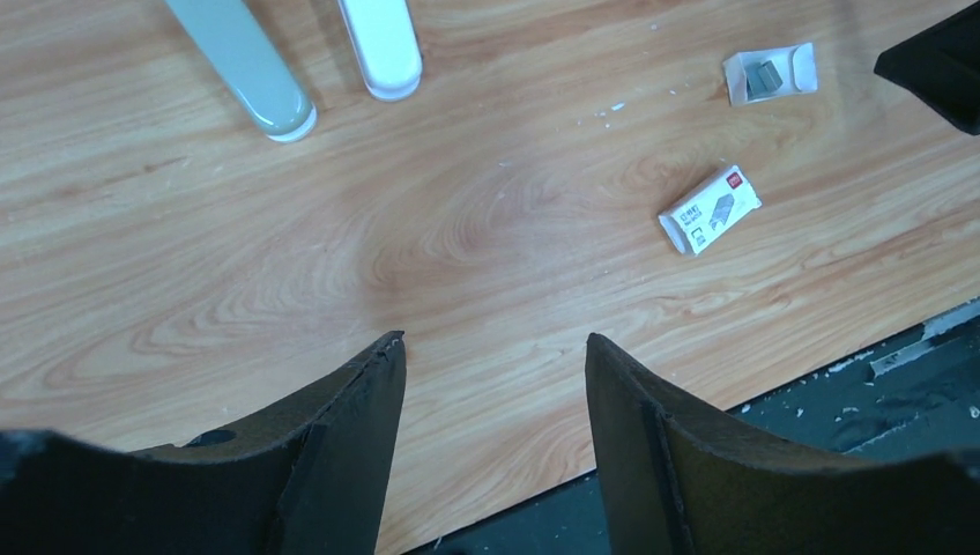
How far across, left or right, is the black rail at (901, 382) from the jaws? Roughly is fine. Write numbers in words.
Right: thirty centimetres
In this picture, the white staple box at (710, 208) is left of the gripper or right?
Right
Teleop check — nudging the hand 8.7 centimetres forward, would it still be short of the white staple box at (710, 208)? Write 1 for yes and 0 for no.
1
